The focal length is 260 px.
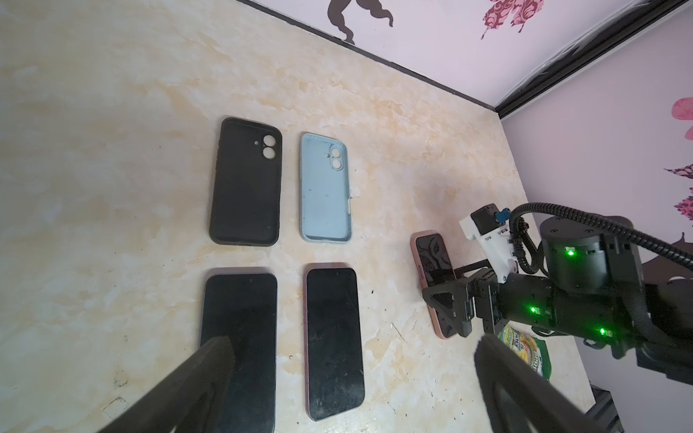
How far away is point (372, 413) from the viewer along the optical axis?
1.040 ft

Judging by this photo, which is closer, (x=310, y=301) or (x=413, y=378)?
(x=310, y=301)

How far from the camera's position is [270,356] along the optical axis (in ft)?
0.90

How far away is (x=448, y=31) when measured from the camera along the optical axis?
1.795 feet

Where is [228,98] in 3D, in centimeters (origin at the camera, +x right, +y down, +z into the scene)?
(-15.4, -14.4, 33.6)

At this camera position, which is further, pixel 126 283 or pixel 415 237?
pixel 415 237

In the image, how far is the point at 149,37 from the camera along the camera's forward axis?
1.009ft

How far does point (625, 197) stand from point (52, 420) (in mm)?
953

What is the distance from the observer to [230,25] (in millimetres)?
370

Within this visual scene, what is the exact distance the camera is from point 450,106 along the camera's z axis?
625 millimetres

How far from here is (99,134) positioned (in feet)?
0.84

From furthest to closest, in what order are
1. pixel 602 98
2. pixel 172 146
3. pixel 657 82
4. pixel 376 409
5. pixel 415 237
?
1. pixel 602 98
2. pixel 657 82
3. pixel 415 237
4. pixel 376 409
5. pixel 172 146

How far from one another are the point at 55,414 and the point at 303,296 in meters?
0.20

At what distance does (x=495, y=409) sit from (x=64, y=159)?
35.9 centimetres

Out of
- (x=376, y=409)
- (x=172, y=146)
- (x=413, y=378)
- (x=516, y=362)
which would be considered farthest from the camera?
(x=413, y=378)

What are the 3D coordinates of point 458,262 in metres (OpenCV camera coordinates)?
(0.206, 0.078, 0.473)

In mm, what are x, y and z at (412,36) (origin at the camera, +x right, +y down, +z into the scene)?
(144, -366, 543)

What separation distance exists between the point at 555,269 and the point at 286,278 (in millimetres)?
293

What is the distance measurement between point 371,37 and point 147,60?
40.6 centimetres

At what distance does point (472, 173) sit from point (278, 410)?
55.0 centimetres

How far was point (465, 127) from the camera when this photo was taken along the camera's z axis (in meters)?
0.63

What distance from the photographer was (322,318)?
1.018ft

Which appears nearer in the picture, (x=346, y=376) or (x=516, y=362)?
(x=516, y=362)
